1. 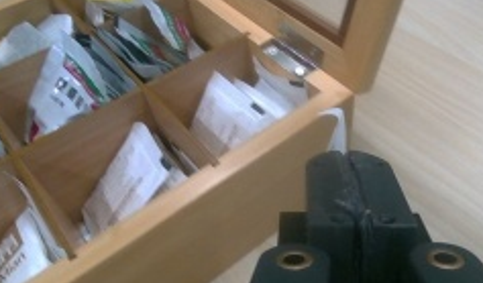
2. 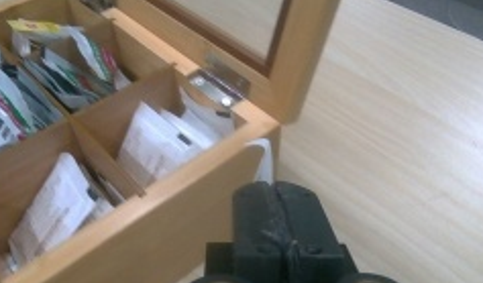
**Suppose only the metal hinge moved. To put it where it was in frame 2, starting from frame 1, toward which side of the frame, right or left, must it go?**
Left.

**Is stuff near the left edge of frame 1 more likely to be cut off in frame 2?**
Yes.

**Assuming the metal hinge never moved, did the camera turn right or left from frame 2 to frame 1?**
Left.

